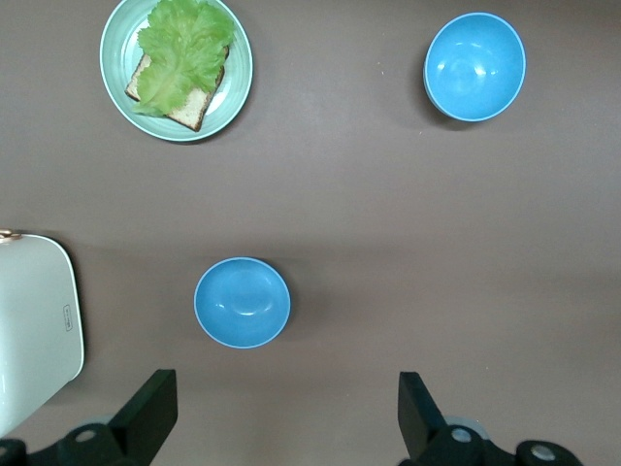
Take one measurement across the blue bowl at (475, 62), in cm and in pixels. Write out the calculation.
True size ~ 12.9 cm
Edge pixels: (424, 66), (525, 66)
Size in the image = 525 - 424 = 101 px
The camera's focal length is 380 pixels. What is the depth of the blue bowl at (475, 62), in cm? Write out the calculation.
Distance = focal length * true size / size in the image = 380 * 12.9 / 101 = 48.5 cm
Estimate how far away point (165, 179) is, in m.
0.541
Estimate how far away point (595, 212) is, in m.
0.574
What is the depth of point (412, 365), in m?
0.611
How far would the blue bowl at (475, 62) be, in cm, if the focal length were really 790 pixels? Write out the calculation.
Distance = focal length * true size / size in the image = 790 * 12.9 / 101 = 100.9 cm
